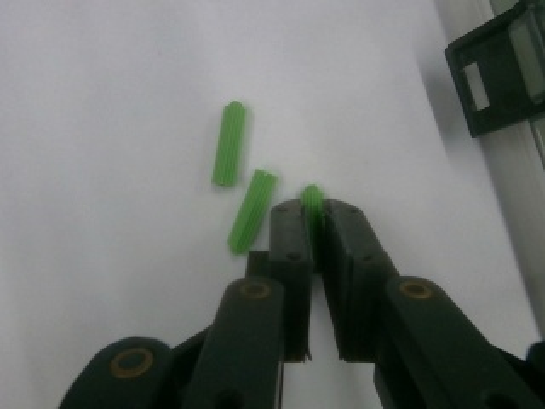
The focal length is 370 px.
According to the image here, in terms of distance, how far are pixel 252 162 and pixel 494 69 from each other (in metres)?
0.069

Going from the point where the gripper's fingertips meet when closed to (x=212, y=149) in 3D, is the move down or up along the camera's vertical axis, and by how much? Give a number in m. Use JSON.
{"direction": "up", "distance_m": 0.023}

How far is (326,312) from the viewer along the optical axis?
104 mm

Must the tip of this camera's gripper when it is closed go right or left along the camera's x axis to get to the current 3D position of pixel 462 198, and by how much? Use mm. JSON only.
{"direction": "right", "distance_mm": 46}

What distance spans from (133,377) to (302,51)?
0.327 feet

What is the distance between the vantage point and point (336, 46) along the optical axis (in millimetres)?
113

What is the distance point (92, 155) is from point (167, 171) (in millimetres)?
24

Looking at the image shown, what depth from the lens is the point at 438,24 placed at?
0.365ft

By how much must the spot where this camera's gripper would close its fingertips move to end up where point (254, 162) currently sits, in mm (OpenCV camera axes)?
(-16, -19, 0)

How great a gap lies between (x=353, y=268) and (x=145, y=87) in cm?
8.7

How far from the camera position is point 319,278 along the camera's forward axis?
97mm

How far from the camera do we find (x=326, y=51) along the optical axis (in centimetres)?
11.3

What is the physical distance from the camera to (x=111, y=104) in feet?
0.379

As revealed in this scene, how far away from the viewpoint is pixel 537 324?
0.106 metres

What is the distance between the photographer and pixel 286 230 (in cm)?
8.1

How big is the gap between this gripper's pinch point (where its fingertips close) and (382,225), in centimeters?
2.2

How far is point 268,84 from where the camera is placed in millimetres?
113

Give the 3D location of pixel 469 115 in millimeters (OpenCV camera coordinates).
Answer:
(54, -25, 100)

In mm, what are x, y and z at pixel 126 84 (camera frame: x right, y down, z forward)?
(-45, -37, 115)

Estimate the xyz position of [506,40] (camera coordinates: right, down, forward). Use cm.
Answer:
(5.7, -4.0, 8.9)

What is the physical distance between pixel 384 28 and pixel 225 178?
6.6cm
